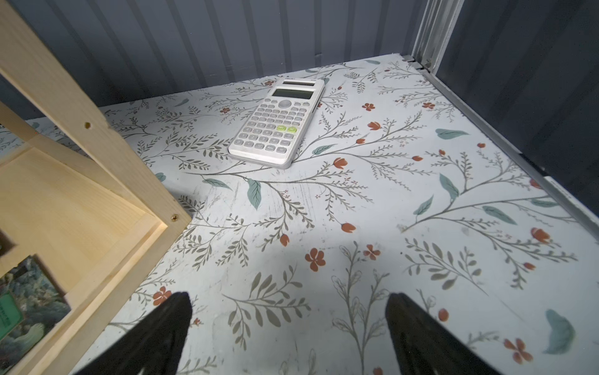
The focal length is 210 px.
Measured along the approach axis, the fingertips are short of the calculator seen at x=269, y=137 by 19.2 centimeters.
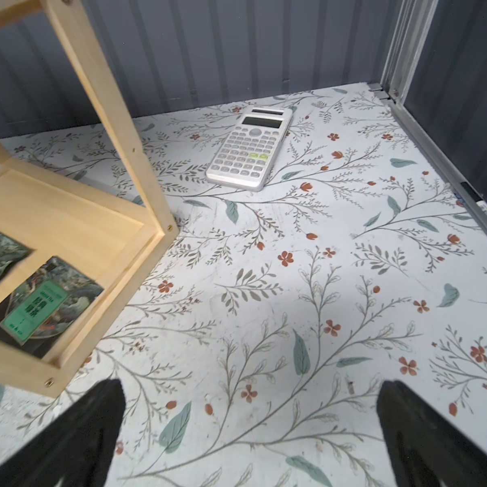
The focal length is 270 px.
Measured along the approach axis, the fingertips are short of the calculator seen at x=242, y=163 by 31.2 centimeters.
